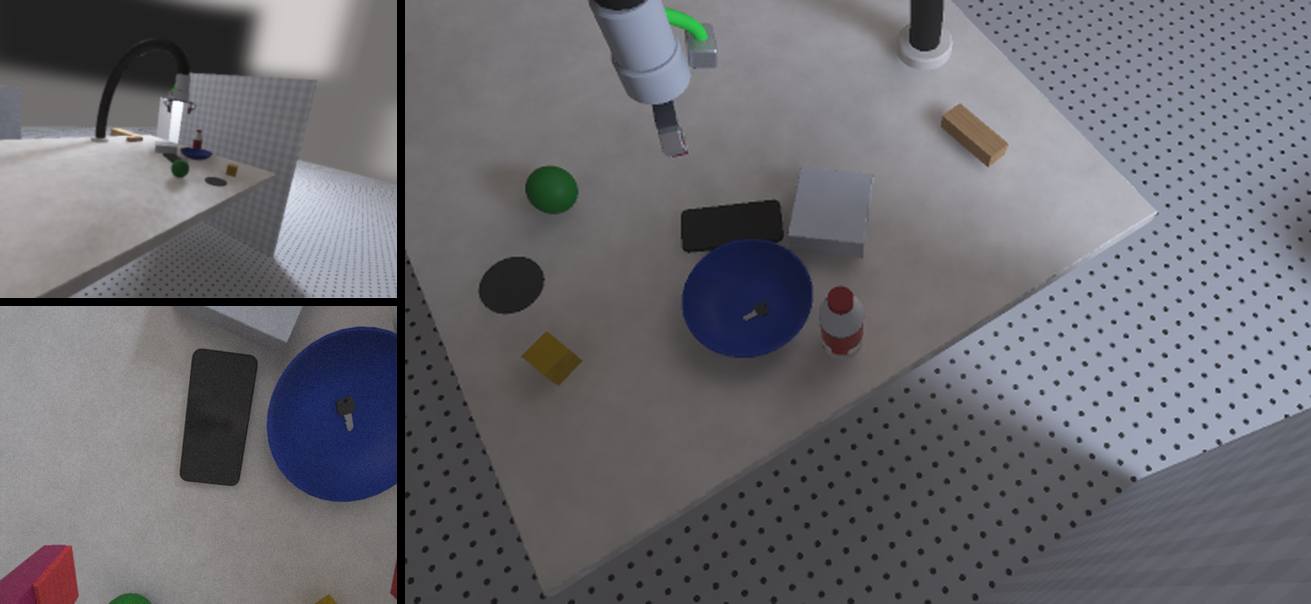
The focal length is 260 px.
Report the point-to-point distance between the phone seen at (217, 416) and the bowl seen at (323, 433). Tell me briefly. Just about 11.9 cm.
Distance of the bowl seen at (323, 433) from the lens? Tell me briefly. Roughly 28.6 cm.
So how far away from us is the phone seen at (217, 416) in this picture? Tell me briefly. Estimated at 27.5 cm.
Calculate the distance from pixel (13, 513) to the key seen at (346, 410). Tell me briefly. Somewhere around 39.1 cm.
